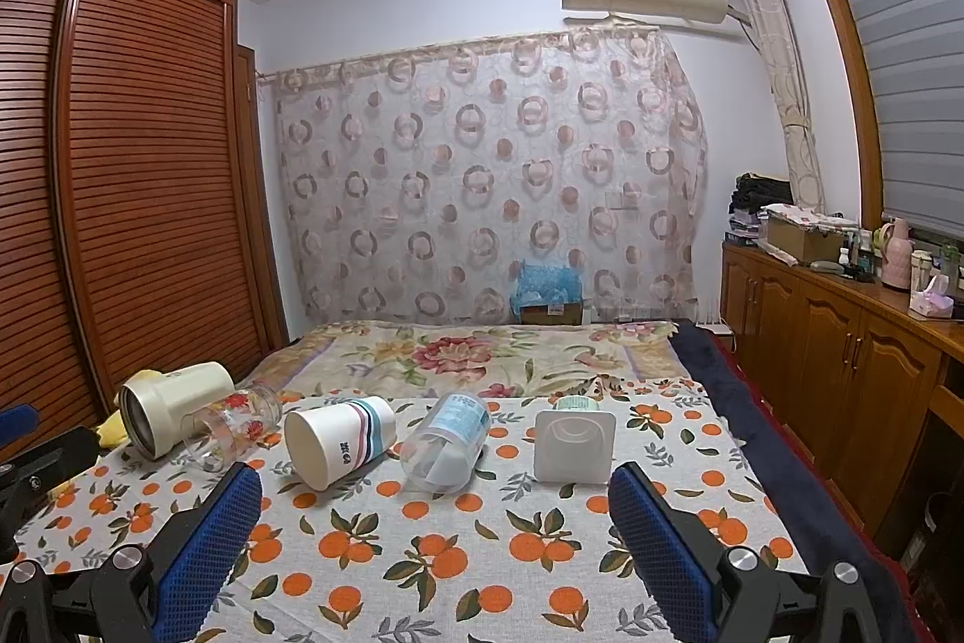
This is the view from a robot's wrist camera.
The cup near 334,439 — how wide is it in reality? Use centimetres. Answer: 5.9 cm
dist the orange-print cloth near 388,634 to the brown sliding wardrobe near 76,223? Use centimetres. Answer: 104.3 cm
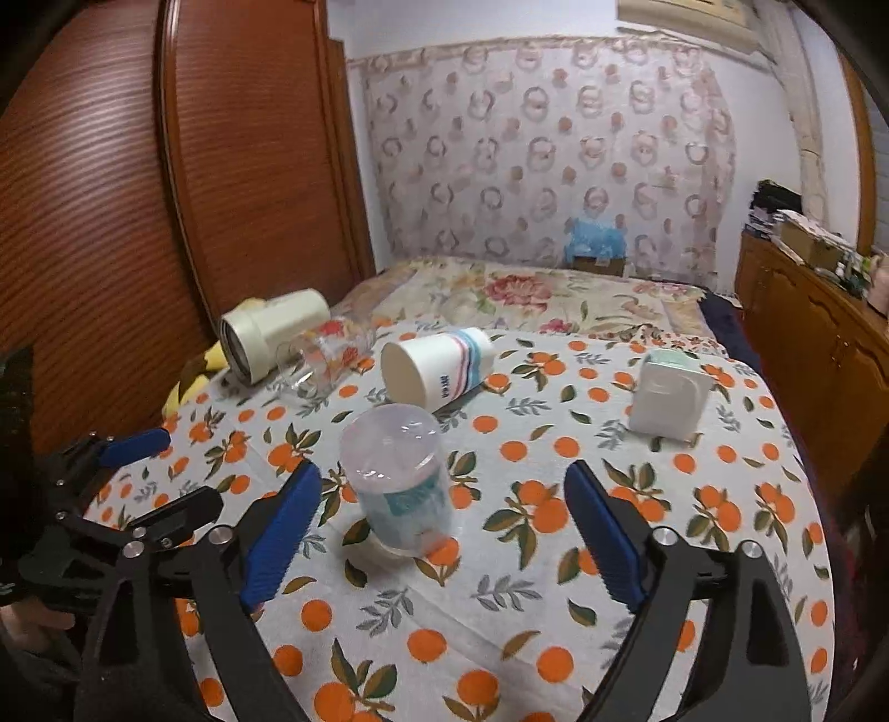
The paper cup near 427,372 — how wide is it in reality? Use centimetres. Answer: 5.8 cm
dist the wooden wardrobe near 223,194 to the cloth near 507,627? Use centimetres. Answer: 110.2 cm
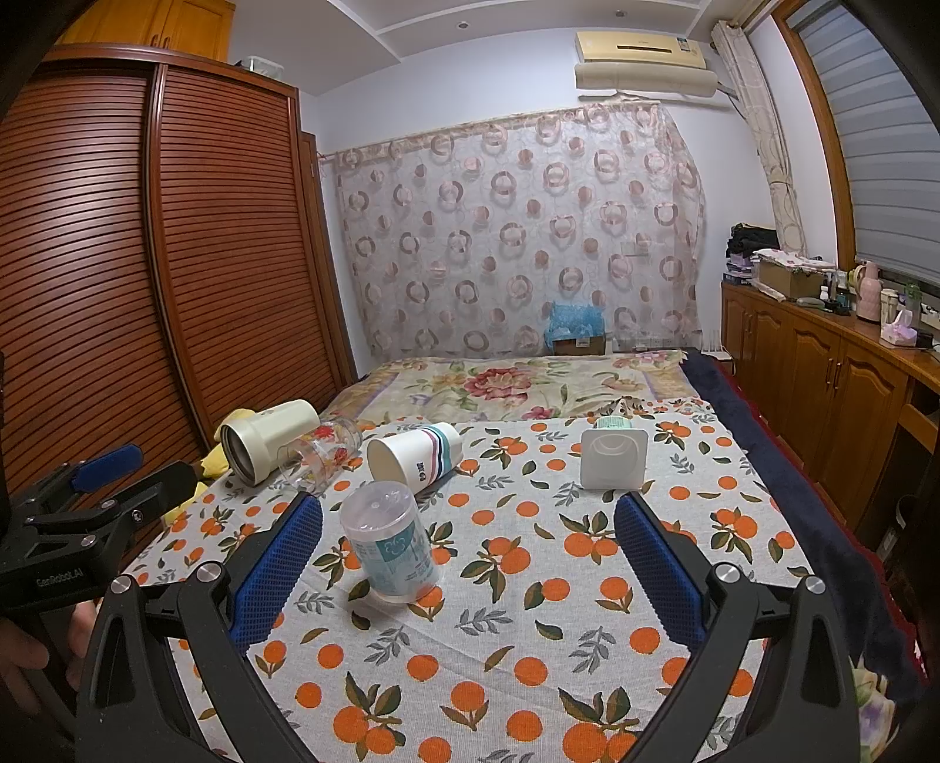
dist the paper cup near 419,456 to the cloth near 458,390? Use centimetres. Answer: 101.7 cm
